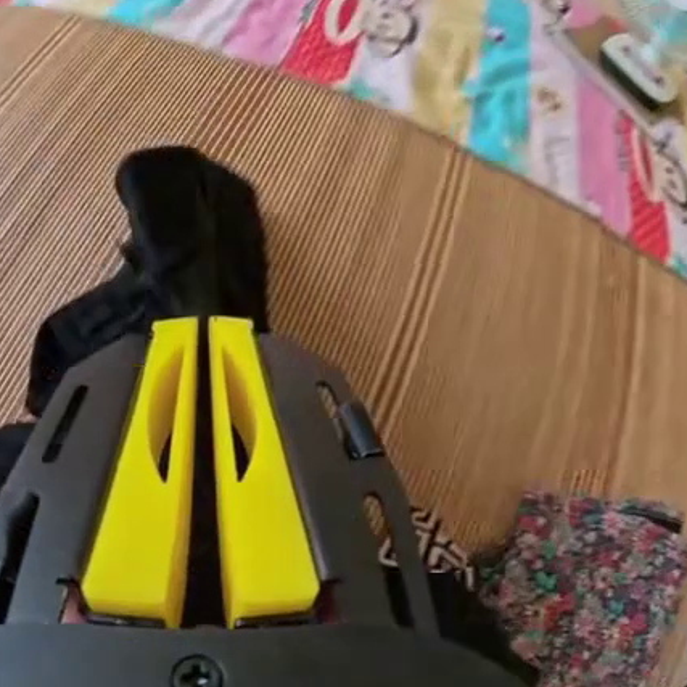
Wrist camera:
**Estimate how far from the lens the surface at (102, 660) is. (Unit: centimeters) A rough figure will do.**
4 cm

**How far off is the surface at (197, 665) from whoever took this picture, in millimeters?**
46 mm

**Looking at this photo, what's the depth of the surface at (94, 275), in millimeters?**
437 mm

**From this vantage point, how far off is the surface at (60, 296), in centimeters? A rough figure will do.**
42 cm

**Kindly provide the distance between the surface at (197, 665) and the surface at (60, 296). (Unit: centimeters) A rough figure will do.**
49 cm

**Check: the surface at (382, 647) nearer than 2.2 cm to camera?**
no

